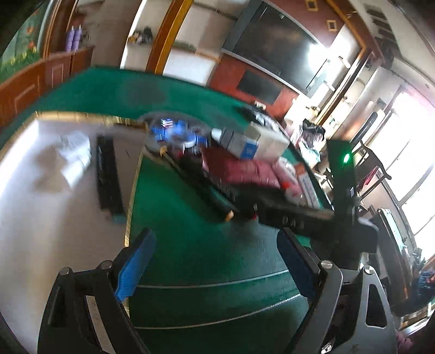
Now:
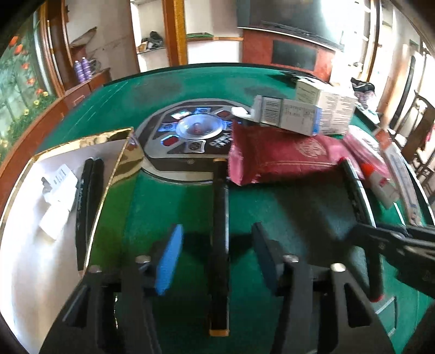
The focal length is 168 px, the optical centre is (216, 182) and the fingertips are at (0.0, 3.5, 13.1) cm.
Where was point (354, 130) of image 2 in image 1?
[282, 161]
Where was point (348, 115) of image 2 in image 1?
[279, 151]
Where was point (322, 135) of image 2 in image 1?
[257, 160]
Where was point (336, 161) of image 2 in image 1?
[263, 177]
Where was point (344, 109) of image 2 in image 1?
[276, 147]
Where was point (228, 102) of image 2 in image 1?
[201, 122]
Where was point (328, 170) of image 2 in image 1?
[256, 181]
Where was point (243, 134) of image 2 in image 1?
[207, 150]
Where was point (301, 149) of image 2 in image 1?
[242, 166]
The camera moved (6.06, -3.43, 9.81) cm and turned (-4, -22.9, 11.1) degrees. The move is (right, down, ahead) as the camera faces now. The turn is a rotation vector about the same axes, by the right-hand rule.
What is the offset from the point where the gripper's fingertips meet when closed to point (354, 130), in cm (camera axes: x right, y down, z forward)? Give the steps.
Same point in image 1: (282, 161)
Lens distortion: too large to triangulate
Estimated depth ≈ 17.0 cm
Right of the camera ≈ 19.8 cm
Down from the camera ≈ -7.5 cm
Offset = (right, down, depth) - fingertips = (19.8, -7.5, 17.0) - (0.0, 3.5, 13.1) = (19.8, -11.0, 3.9) cm
Between the fingers? no
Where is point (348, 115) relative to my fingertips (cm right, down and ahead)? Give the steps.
Same point in image 1: (279, 151)
Lens distortion: too large to triangulate
Estimated depth ≈ 18.0 cm
Right of the camera ≈ 20.1 cm
Down from the camera ≈ -10.2 cm
Offset = (right, down, depth) - fingertips = (20.1, -10.2, 18.0) - (0.0, 3.5, 13.1) = (20.1, -13.7, 4.9) cm
Between the fingers? no
